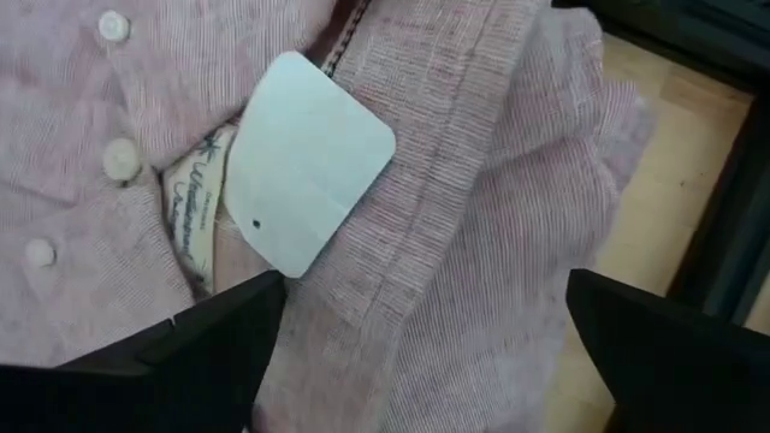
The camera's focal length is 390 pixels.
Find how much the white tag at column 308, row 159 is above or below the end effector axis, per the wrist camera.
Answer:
up: 0.036 meters
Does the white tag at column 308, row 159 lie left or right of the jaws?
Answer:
left
